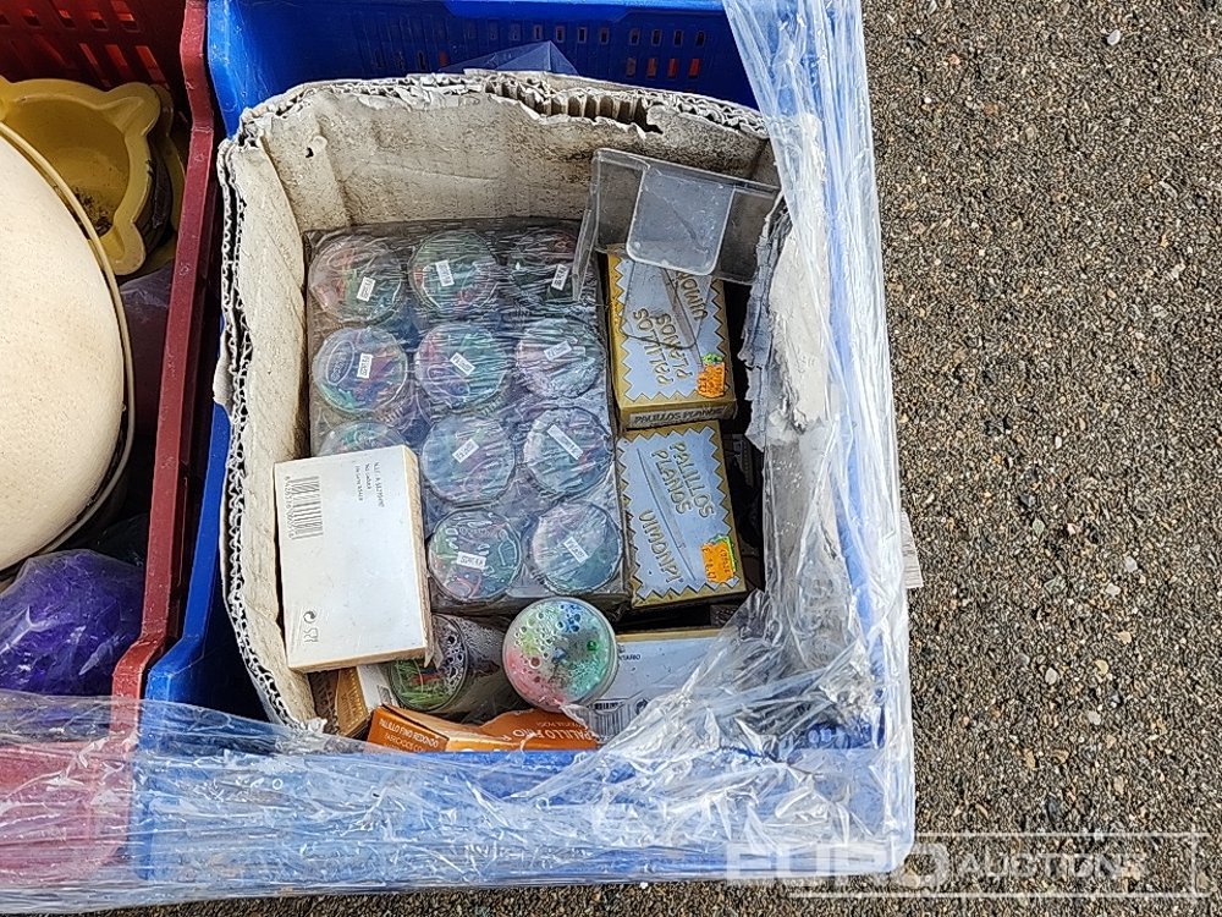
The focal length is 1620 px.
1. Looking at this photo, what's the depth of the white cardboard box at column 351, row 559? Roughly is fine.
Depth: 77 cm.
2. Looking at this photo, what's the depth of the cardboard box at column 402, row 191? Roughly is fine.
Depth: 85 cm.
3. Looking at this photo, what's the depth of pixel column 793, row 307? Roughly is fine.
Depth: 75 cm.
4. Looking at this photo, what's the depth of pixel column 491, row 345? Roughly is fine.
Depth: 84 cm.
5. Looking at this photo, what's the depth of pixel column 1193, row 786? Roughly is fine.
Depth: 93 cm.
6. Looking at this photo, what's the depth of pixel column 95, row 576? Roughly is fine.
Depth: 79 cm.
